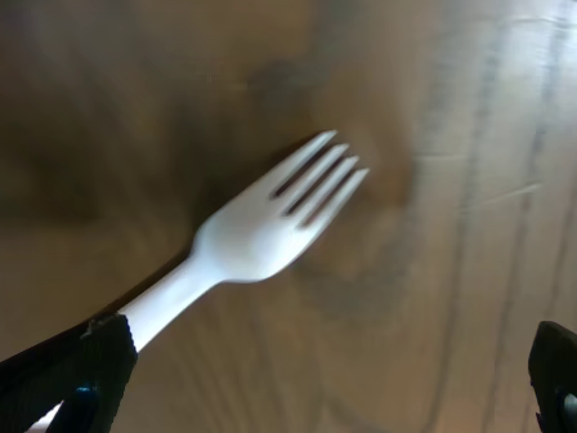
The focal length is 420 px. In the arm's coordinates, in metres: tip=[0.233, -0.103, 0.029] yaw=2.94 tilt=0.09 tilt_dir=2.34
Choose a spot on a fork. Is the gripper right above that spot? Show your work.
Fork: at (259, 232)
Where the gripper would land: (316, 246)
Gap right in the image ≈ -0.017 m
Gap up in the image ≈ 0.010 m
Image right, in the arm's axes = (cos(yaw), sin(yaw)) = (cos(2.94), sin(2.94)) = (-0.980, 0.200)
Image up, in the arm's axes = (-sin(yaw), cos(yaw)) = (-0.200, -0.980)
Move = gap right * image right + gap up * image up = -0.017 * (-0.980, 0.200) + 0.010 * (-0.200, -0.980) = (0.015, -0.013) m
Goal = tip + move = (0.233, -0.103) + (0.015, -0.013) = (0.248, -0.116) m
Distance to move = sqrt(0.015^2 + (-0.013)^2) = 0.01985 m
Lined up (within 0.02 m)? 0.01985 < 0.02, so yes
